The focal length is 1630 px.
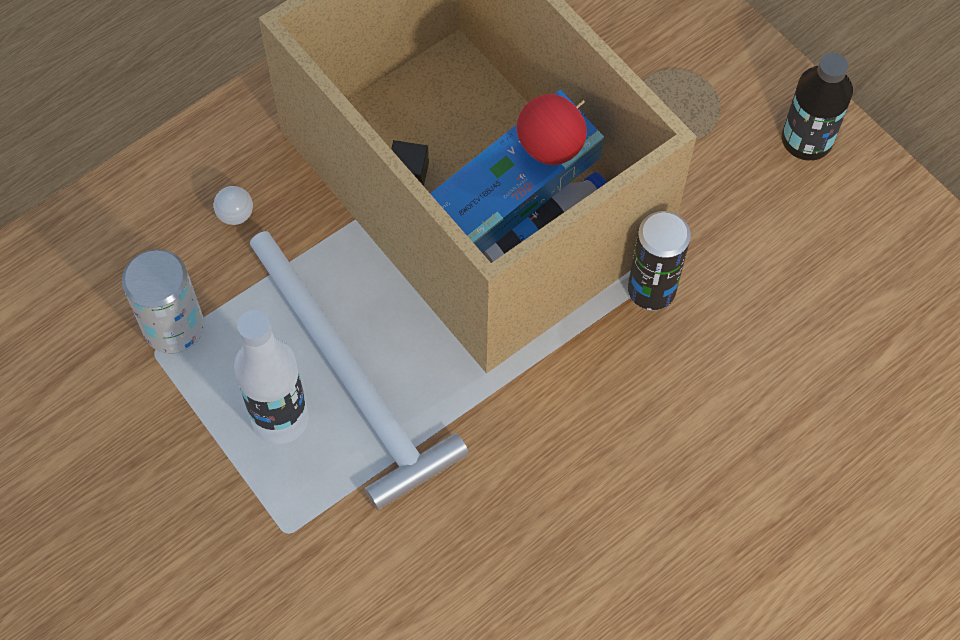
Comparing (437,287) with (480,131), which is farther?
(480,131)

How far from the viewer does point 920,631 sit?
161.5cm

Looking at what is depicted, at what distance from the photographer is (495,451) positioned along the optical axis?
169.3 cm

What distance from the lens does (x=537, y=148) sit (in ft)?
5.33

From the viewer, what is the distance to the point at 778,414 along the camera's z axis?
5.619 feet

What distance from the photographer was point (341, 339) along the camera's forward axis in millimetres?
1727

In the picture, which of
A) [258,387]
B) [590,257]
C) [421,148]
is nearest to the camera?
[258,387]

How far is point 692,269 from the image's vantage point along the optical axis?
1.78 metres

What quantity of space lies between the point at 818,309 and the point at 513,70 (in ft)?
1.43

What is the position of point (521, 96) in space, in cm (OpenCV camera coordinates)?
(4.8, -25.8, 187.5)

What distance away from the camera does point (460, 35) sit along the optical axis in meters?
1.91

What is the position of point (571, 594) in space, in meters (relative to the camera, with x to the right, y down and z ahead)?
(0.092, 0.275, 1.629)

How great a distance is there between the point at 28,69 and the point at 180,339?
1135 millimetres

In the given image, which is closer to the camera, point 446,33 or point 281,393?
point 281,393

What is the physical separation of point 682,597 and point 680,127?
1.537 ft

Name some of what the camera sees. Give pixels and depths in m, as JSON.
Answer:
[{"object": "bottle", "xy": [818, 108], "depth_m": 1.751}, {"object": "hammer", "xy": [360, 387], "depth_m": 1.696}]

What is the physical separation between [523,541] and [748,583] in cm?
23.0

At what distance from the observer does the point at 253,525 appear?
1658 mm
